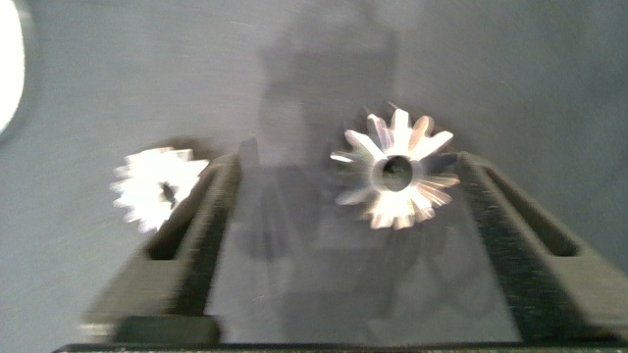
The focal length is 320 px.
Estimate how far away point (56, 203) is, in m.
0.170
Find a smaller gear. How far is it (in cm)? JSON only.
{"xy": [160, 172], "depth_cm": 13.7}
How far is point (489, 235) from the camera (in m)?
0.099
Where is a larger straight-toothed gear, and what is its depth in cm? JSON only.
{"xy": [399, 192], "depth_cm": 13.2}
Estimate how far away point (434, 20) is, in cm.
13.3
